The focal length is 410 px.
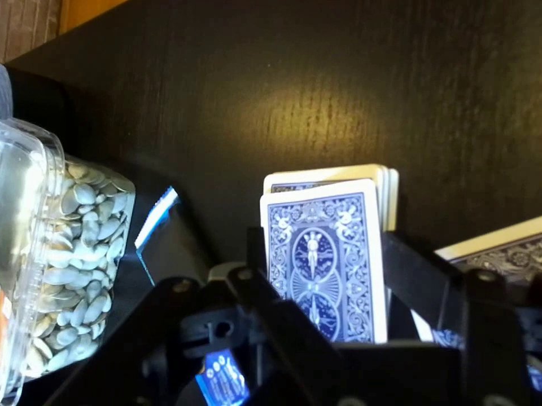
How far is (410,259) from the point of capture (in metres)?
0.145

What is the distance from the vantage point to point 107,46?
0.353 metres

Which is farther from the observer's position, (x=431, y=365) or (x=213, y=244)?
(x=213, y=244)

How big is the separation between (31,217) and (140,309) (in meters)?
0.182

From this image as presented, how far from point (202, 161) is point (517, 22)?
6.72 inches

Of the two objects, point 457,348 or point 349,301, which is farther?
point 349,301

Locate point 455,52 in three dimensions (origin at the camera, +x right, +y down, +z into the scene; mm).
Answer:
(71, -59, 164)

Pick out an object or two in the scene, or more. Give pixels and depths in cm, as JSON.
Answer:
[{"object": "dark tabletop", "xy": [205, 85], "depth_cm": 26.1}, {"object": "top card", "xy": [317, 260], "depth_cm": 18.7}]

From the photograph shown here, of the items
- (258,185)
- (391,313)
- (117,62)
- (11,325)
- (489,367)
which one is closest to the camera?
(489,367)

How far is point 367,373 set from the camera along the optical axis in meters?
0.088

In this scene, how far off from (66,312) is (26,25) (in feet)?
8.273

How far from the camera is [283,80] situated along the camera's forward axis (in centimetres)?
22.0

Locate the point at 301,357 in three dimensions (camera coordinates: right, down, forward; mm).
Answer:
(6, 31, 84)

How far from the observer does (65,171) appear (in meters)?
0.260

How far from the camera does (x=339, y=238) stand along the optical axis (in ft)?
0.595

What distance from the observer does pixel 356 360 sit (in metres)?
0.091

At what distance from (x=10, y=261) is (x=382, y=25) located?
0.274 meters

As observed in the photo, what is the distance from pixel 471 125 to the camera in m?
0.158
